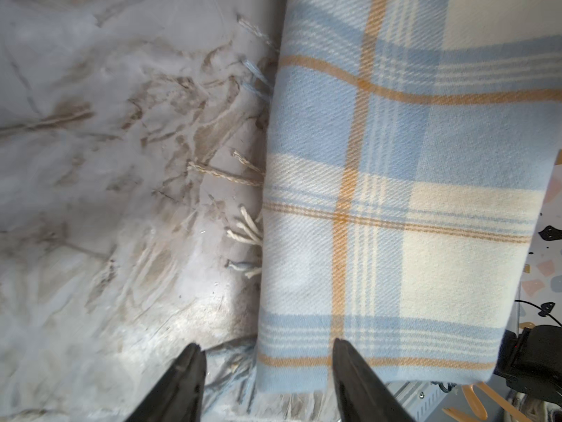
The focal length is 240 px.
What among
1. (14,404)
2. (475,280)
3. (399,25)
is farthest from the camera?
(475,280)

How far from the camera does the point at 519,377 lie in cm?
33.6

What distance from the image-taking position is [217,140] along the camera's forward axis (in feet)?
0.556

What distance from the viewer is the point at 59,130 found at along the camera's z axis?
0.124 metres

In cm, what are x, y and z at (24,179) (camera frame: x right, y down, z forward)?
(-13.4, -1.6, 11.7)

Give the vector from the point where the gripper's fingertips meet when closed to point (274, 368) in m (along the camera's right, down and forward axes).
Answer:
(-0.001, 0.054, 0.076)

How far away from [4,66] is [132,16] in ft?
0.218

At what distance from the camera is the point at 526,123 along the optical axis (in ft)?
0.556

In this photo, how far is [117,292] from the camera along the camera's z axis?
0.142 meters

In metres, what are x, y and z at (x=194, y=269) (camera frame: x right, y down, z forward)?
(-0.063, 0.040, 0.166)

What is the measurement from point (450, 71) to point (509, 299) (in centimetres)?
16.8

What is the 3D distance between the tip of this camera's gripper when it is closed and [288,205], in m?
0.084

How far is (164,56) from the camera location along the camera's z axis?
147mm

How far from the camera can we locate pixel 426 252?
0.184 m

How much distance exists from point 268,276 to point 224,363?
0.268 feet

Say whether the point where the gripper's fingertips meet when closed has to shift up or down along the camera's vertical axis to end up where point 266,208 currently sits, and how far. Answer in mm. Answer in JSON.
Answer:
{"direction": "up", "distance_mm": 55}

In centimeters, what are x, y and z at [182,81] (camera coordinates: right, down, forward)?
(-6.5, -7.9, 15.4)

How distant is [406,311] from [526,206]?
10.9 cm

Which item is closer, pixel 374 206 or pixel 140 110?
pixel 140 110

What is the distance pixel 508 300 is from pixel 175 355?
257 mm

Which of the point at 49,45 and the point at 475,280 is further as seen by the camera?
the point at 475,280

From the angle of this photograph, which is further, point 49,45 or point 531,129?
point 531,129

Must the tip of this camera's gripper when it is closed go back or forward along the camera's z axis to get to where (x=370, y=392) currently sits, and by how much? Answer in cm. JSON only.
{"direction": "back", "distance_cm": 2.8}

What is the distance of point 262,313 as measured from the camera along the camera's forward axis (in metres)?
0.169

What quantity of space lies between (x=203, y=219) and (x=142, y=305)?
6.5 cm

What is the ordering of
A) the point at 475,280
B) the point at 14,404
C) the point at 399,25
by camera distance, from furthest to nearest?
the point at 475,280
the point at 399,25
the point at 14,404

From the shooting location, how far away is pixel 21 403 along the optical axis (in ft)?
0.392
